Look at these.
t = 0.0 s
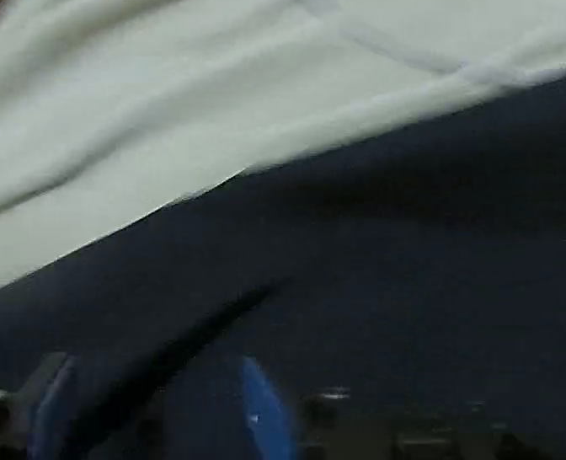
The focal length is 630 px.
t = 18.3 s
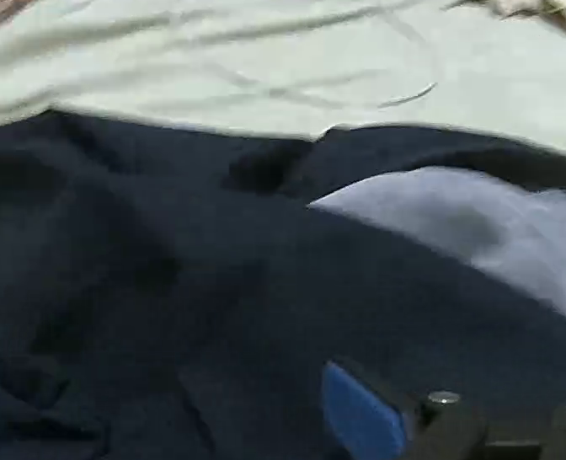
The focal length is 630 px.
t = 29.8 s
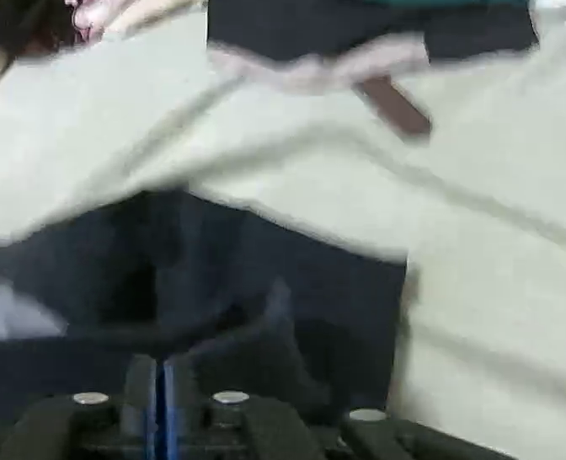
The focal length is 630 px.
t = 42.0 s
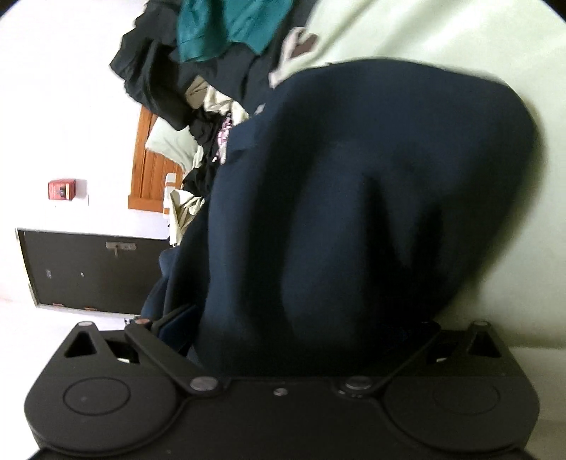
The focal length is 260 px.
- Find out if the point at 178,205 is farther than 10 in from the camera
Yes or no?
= Yes
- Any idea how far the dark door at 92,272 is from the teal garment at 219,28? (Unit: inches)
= 85.3
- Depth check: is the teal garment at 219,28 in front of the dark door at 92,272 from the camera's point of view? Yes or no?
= Yes
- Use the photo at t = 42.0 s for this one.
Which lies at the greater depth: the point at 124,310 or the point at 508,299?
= point at 124,310
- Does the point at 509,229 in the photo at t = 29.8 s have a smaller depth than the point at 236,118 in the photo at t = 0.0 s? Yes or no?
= No
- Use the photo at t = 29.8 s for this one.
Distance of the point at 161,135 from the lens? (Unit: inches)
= 19.1
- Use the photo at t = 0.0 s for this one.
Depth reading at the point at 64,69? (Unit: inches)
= 12.6
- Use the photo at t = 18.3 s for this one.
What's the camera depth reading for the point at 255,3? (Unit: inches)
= 20.5
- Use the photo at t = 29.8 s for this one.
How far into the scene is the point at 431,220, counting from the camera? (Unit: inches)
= 15.0
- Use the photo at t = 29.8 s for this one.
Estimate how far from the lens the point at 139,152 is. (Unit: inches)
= 19.0
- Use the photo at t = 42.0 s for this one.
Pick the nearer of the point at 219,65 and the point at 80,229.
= point at 219,65
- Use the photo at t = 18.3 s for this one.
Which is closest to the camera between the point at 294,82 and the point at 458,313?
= point at 458,313
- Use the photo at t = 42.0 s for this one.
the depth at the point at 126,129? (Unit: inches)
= 53.3
